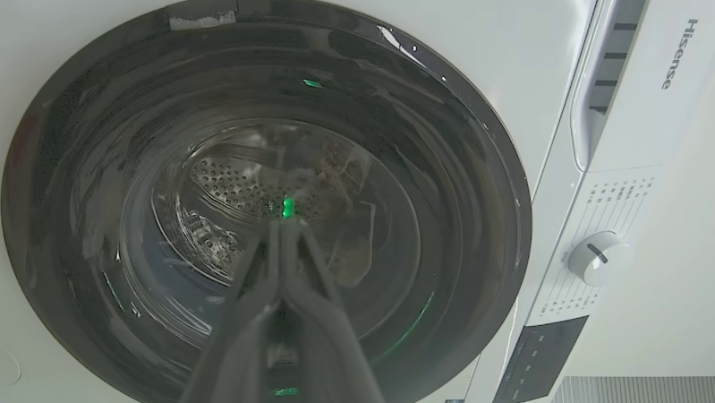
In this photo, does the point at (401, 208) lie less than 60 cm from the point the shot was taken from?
yes
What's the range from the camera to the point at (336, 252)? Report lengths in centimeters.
48.0
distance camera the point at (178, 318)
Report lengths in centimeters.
47.4
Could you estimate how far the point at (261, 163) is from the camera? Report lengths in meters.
0.421
